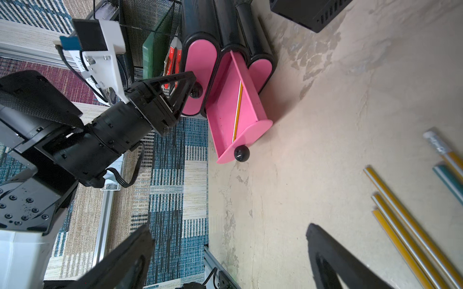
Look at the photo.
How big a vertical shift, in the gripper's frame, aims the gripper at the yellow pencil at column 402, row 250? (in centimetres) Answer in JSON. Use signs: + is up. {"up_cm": -5.9}
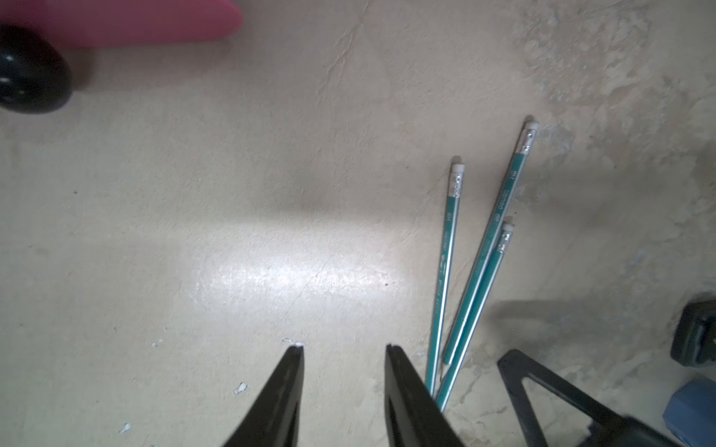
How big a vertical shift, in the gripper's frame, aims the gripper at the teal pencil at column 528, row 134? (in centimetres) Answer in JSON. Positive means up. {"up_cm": 6.2}
